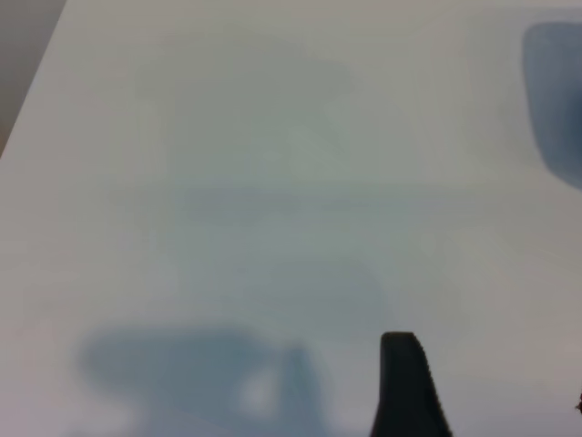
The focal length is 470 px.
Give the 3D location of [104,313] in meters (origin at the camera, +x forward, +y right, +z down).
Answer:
(0.258, -0.101, 0.051)

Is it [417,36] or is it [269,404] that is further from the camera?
[417,36]

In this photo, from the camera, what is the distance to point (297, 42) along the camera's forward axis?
34.8 cm

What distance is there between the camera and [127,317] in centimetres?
25.7

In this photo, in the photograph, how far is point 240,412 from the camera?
23.9 cm

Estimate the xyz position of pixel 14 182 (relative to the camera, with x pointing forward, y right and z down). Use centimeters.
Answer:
(29.2, -16.9, -2.2)

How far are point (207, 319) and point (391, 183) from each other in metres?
0.14

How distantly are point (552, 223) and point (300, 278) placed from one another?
0.16 m

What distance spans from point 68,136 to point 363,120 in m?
0.19

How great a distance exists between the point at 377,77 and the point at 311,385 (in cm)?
21.5

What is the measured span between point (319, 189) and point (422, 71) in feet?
0.42

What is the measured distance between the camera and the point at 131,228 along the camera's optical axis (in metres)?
0.28

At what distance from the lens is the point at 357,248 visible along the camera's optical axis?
0.28 meters

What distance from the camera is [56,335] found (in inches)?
9.94

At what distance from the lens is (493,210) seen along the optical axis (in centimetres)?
29.1

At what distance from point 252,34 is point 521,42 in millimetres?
205

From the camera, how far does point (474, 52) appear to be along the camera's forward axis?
0.35 metres

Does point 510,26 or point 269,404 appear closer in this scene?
point 269,404

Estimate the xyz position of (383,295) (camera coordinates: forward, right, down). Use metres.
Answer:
(0.265, 0.052, 0.043)

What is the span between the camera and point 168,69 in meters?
0.33
